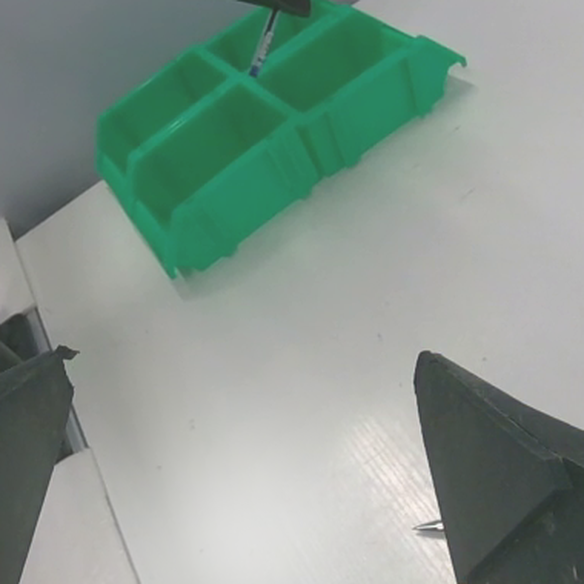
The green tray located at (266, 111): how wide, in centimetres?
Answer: 33.4
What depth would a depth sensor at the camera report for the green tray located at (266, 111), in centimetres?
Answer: 56.8
